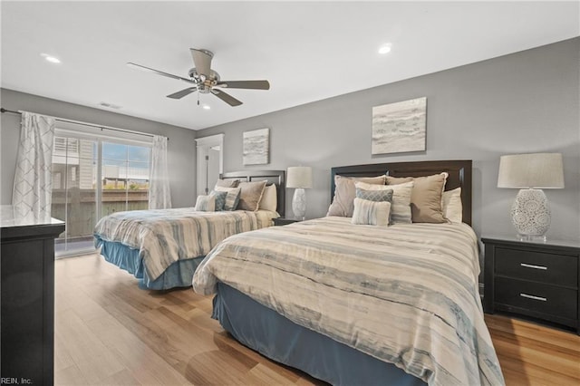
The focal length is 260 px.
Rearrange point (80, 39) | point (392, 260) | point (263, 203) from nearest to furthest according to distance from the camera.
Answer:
point (392, 260)
point (80, 39)
point (263, 203)

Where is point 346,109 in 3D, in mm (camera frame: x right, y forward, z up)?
(814, 3672, 1205)

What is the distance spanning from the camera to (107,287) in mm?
2879

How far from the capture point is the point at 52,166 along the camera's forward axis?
392 centimetres

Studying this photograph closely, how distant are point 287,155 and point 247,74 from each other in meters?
1.58

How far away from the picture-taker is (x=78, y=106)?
4.20 m

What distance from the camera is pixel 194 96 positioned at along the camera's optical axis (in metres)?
3.81

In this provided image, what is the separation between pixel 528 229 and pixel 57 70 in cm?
516

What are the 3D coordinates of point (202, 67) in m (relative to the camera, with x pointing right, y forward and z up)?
(-0.85, 2.47, 1.21)

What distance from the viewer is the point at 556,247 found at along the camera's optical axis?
6.66 ft

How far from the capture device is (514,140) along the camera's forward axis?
253cm

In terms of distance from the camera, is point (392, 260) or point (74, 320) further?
point (74, 320)

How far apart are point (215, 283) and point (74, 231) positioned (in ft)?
12.6

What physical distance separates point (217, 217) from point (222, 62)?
1.82 meters

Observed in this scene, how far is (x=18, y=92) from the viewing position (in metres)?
3.63

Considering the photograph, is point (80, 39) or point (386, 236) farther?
point (80, 39)

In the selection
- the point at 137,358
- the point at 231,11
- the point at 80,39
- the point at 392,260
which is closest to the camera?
the point at 392,260

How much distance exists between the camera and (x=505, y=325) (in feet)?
7.04

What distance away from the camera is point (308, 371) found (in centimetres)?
148

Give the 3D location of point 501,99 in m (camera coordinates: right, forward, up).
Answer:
(2.16, 2.61, 0.96)

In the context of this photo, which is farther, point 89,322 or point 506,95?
point 506,95

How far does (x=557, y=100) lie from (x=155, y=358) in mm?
3934

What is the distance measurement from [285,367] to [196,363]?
1.87ft
